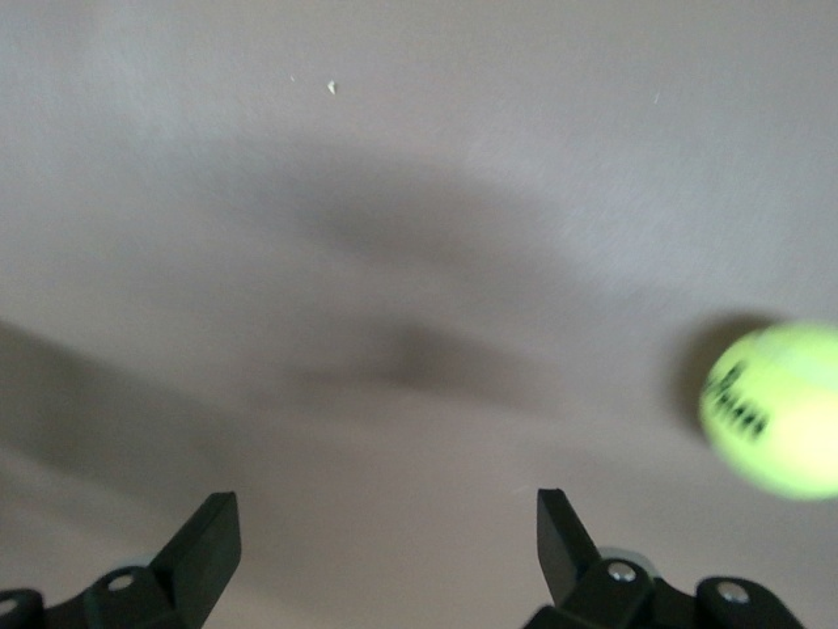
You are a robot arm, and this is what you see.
The end effector points straight at the tennis ball after shifting fourteen centimetres to the right and three centimetres up.
The axial distance from the jaws to the tennis ball is three centimetres.
